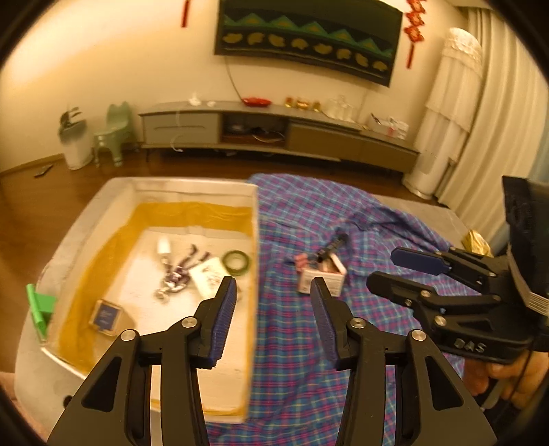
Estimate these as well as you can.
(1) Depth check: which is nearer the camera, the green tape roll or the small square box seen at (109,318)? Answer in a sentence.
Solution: When the green tape roll and the small square box seen at (109,318) are compared by distance to the camera, the closer is the small square box.
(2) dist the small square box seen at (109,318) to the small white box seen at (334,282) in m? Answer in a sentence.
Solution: The small square box seen at (109,318) and the small white box seen at (334,282) sit about 0.335 m from each other.
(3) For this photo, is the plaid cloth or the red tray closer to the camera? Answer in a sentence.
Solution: From the camera's viewpoint, the closer of the plaid cloth and the red tray is the plaid cloth.
